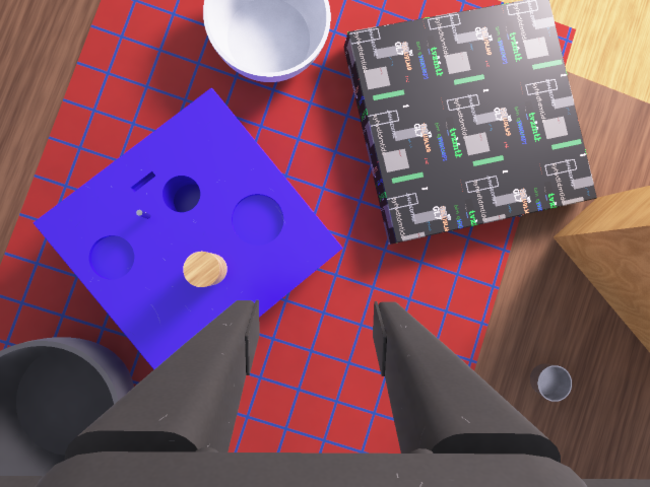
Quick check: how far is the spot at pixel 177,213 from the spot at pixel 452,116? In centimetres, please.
24.7 centimetres
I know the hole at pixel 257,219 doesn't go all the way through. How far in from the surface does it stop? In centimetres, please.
0.6 centimetres
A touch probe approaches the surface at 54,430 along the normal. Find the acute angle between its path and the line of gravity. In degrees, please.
0 degrees
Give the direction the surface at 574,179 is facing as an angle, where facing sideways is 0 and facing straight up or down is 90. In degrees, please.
90 degrees
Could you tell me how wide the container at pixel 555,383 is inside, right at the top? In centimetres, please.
3.0 centimetres
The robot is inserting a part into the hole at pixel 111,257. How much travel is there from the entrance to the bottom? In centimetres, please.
0.5 centimetres
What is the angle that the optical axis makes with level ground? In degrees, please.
84 degrees
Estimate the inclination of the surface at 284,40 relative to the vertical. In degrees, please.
90 degrees
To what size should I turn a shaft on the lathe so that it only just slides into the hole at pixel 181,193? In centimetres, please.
2.9 centimetres
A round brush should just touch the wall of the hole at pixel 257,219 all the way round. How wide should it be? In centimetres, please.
4.0 centimetres
